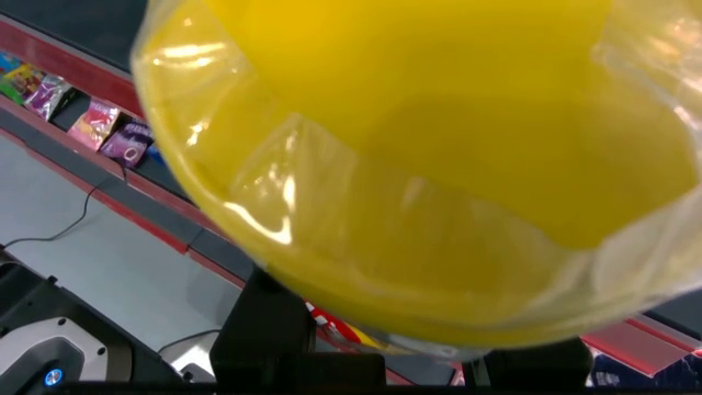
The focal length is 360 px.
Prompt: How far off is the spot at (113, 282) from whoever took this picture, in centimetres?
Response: 120 cm

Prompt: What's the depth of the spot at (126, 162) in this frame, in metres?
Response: 0.81 m

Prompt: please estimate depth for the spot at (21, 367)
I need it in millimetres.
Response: 344 mm

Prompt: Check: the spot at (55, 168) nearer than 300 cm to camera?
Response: Yes

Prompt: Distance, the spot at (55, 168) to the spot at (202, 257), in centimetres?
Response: 77 cm

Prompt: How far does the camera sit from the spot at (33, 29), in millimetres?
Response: 412 mm

